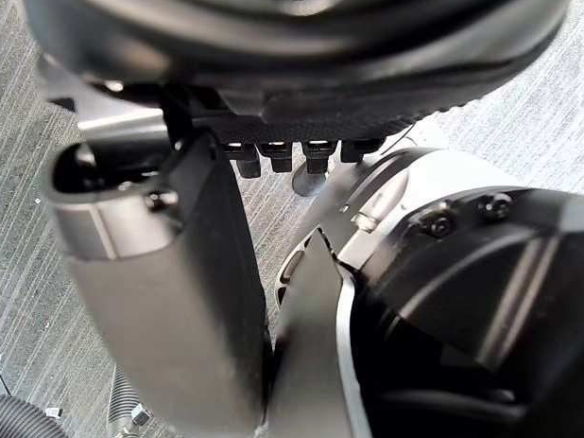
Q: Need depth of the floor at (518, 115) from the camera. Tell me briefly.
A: The distance between the lens and the floor at (518, 115) is 59.0 cm.
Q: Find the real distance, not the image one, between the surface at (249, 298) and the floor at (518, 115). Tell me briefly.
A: Going straight from the surface at (249, 298) to the floor at (518, 115) covers 74.5 cm.
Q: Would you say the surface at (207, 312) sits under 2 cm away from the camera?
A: no
